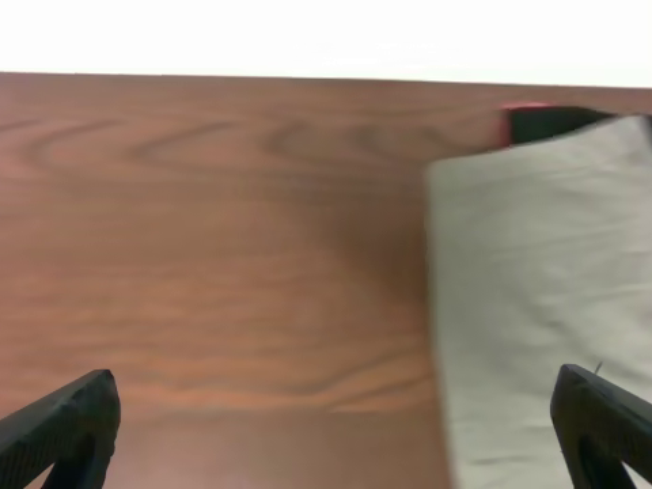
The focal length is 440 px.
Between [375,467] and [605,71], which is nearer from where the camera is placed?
[375,467]

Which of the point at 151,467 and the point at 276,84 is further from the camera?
the point at 276,84

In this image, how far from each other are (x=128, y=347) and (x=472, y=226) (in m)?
0.319

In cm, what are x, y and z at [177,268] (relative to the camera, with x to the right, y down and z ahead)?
(-13.1, 2.1, 39.0)

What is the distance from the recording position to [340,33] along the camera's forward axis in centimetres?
40.9

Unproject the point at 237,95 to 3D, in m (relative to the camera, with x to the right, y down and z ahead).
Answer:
(-0.094, -0.158, 0.467)

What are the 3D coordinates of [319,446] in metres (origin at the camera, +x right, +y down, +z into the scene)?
(-0.005, 0.155, 0.339)

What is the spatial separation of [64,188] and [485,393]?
0.419 meters

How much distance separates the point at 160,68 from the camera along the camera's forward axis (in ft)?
1.461

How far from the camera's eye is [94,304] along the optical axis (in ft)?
1.228

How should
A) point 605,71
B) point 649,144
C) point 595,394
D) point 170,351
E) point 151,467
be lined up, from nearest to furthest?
point 595,394 → point 151,467 → point 170,351 → point 649,144 → point 605,71

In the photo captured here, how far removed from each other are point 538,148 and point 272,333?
0.313 m

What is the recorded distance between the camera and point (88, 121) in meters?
0.446

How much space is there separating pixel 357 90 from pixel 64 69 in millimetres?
302

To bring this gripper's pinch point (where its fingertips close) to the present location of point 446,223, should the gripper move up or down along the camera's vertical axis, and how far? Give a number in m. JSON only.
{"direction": "up", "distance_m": 0.054}

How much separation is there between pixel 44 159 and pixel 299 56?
268 millimetres

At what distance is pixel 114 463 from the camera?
0.328 metres

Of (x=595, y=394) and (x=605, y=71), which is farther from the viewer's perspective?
(x=605, y=71)

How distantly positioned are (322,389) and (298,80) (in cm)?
32.0

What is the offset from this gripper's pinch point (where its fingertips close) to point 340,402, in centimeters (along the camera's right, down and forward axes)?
(1.1, 9.2, 25.7)

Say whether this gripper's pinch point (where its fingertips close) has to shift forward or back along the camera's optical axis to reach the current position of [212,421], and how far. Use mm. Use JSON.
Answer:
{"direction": "forward", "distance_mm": 248}

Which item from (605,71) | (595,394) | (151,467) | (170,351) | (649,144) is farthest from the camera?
(605,71)

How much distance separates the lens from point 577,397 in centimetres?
8.2

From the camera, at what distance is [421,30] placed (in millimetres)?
410

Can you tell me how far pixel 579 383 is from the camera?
0.082 metres

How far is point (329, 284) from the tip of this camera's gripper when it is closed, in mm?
296

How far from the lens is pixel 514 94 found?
0.484 metres
